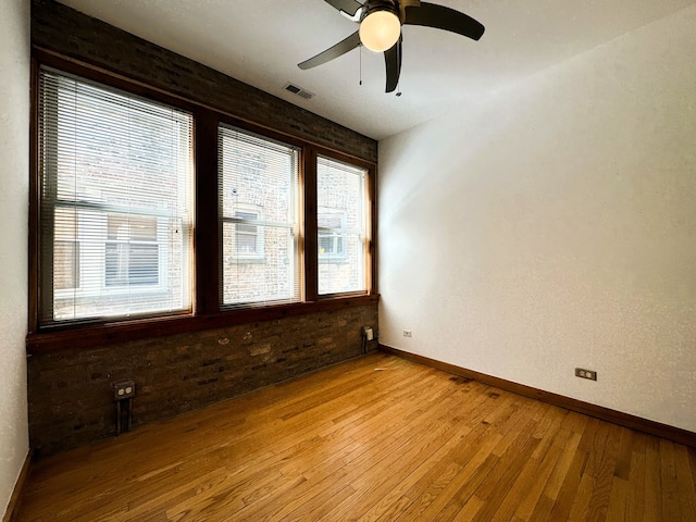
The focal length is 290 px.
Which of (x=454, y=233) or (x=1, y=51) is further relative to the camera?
(x=454, y=233)

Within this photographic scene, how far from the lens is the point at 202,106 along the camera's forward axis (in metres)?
2.68

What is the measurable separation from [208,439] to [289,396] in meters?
0.85

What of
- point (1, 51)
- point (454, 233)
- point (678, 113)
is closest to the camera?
point (1, 51)

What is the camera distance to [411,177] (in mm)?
3930

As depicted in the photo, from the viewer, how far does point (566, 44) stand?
244 cm

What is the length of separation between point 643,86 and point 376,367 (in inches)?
144

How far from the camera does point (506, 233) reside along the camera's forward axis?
306 centimetres

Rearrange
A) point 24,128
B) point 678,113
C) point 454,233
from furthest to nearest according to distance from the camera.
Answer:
point 454,233, point 678,113, point 24,128

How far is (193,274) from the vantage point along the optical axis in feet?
8.69

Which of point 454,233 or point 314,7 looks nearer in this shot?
point 314,7

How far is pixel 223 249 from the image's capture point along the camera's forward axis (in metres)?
2.87

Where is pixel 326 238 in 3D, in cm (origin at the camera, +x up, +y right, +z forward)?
(29, -28, 383)

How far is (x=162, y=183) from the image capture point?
252 cm

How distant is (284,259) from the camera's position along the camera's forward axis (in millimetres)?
3375

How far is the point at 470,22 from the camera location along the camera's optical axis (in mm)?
1704

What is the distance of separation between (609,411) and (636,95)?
8.56 ft

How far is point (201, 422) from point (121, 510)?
87 centimetres

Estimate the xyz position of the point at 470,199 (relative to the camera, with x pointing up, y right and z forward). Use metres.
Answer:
(0.71, 1.41, 3.34)

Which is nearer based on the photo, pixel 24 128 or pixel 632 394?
pixel 24 128

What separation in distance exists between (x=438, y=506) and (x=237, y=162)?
10.5ft

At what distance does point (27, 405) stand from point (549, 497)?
10.9 feet

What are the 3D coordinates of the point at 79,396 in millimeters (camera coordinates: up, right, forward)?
(-990, -1961, 2117)
